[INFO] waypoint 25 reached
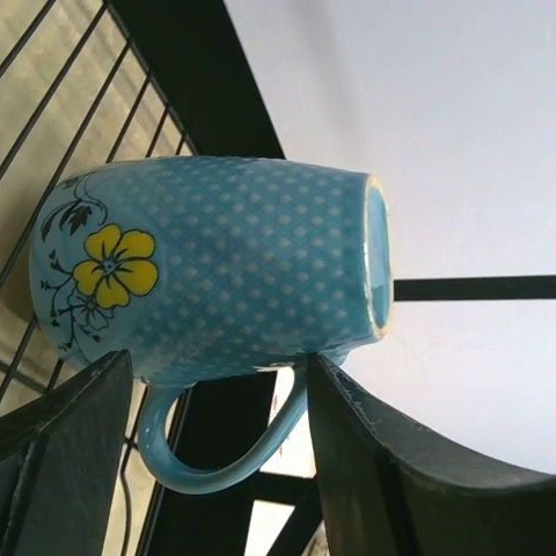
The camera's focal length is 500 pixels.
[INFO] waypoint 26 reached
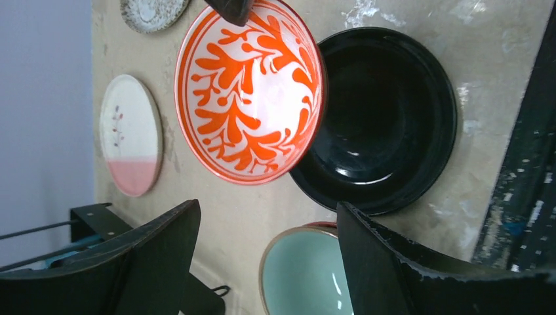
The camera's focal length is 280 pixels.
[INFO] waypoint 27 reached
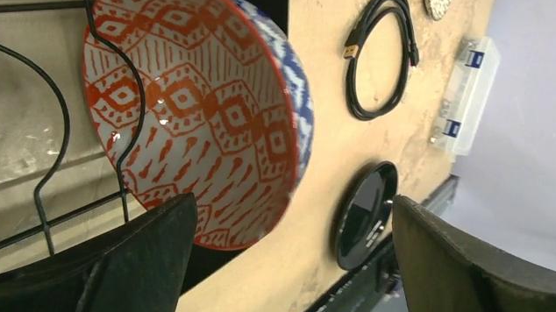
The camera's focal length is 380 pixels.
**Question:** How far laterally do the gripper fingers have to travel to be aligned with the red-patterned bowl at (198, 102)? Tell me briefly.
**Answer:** 1.7in to the left to line up with the red-patterned bowl at (198, 102).

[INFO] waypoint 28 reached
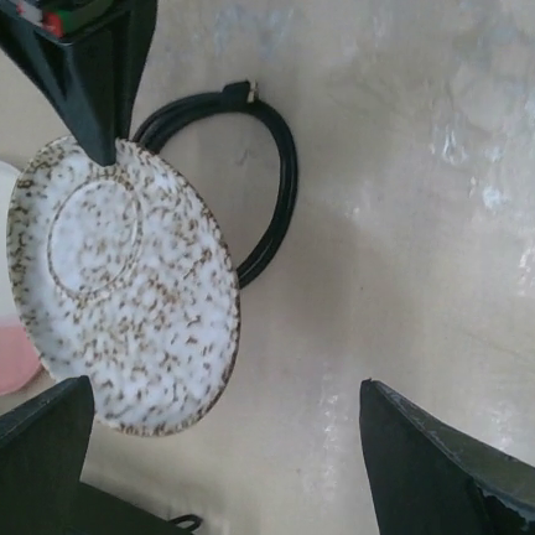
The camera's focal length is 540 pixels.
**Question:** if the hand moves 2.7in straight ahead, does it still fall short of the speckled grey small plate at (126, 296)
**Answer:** Yes.

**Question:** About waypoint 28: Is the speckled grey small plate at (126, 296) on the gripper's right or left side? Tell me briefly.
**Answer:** Pretty sure it's left.

